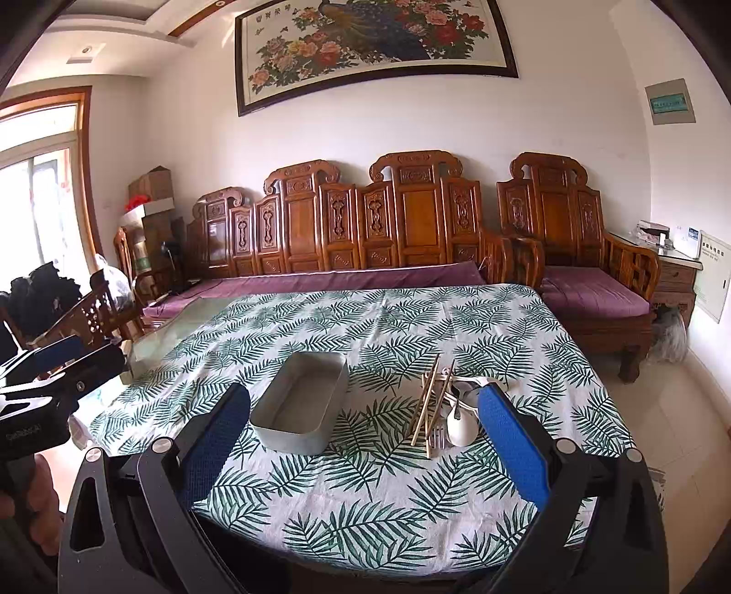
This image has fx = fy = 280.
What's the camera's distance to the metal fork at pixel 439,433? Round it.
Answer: Maybe 0.4 meters.
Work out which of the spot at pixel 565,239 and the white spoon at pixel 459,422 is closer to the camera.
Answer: Should be the white spoon at pixel 459,422.
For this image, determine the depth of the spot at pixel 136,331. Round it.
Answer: The depth is 1.5 meters.
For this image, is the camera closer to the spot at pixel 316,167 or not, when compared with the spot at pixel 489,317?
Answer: No
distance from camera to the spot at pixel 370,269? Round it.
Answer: About 1.6 meters from the camera.
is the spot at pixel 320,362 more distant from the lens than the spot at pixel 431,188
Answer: No
